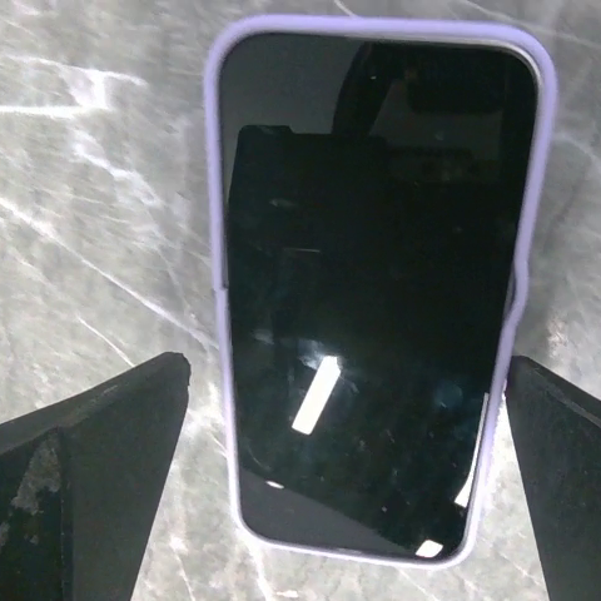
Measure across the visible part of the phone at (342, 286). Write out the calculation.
Actual span ≈ 8.2 cm
Opposite edges: (213, 277), (525, 300)
Span in pixels = √((525 - 213)² + (300 - 277)²) = 313 px
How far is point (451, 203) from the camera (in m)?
0.13
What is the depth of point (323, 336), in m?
0.15
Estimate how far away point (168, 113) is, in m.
0.13
